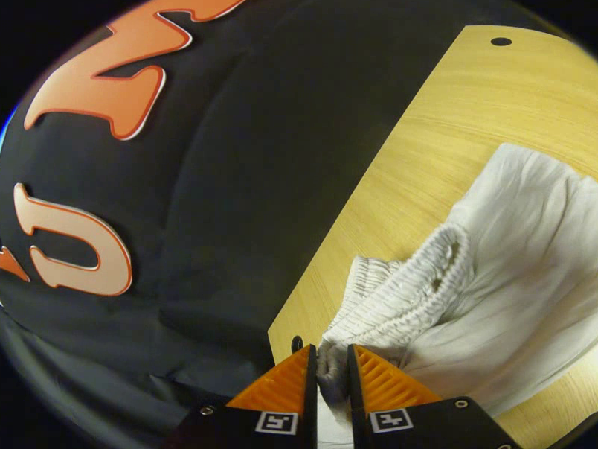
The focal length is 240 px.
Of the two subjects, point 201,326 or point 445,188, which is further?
point 201,326

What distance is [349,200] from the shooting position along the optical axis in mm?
465

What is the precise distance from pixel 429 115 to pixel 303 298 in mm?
488

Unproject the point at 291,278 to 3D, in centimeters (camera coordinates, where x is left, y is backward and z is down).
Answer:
(1.7, -52.6, 13.9)

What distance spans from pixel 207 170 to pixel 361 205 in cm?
27.3

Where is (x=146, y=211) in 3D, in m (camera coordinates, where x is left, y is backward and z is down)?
(0.239, -0.319, -0.028)

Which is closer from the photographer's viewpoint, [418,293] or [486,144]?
[418,293]

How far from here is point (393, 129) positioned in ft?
1.327

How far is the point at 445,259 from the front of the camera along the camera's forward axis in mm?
136

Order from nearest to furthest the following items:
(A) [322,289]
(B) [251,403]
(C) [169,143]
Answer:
1. (B) [251,403]
2. (C) [169,143]
3. (A) [322,289]

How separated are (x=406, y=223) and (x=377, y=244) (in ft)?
0.207

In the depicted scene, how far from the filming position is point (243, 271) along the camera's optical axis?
466 millimetres

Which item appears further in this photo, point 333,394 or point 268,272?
point 268,272

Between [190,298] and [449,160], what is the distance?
551 mm

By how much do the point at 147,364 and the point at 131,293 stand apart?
0.843 feet

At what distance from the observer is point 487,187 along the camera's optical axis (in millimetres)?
178

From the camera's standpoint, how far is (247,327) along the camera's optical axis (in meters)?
0.536

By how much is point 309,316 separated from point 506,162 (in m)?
0.445

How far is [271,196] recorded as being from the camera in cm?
39.0

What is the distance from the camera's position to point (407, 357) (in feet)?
0.479

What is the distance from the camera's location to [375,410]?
62 mm

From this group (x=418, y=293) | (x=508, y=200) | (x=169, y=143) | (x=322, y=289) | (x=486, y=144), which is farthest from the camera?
(x=322, y=289)

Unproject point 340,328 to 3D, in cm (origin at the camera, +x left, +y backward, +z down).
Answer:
(-2.8, -14.9, 8.1)
